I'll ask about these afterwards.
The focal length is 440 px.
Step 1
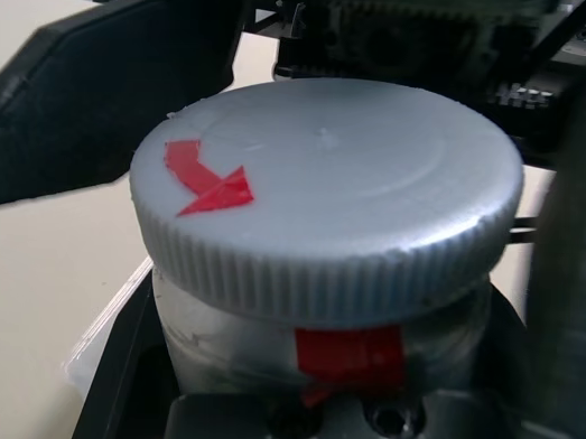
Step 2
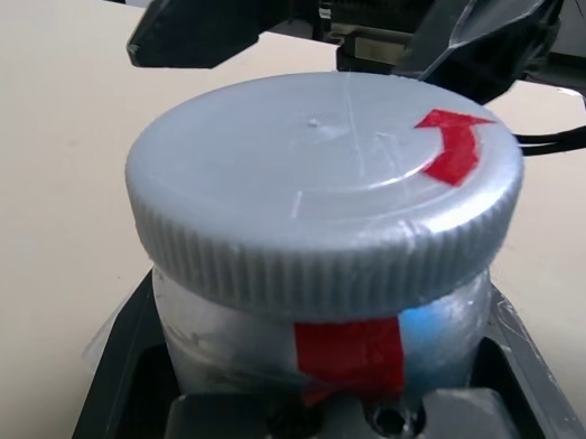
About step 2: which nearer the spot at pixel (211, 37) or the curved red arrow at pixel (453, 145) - the curved red arrow at pixel (453, 145)
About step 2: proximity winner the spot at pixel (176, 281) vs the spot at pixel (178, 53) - the spot at pixel (176, 281)
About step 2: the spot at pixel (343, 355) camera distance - 61 millimeters
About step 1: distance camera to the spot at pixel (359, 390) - 62 millimeters
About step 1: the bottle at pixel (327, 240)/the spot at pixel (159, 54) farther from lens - the spot at pixel (159, 54)
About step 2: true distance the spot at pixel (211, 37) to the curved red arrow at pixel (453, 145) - 107 millimeters
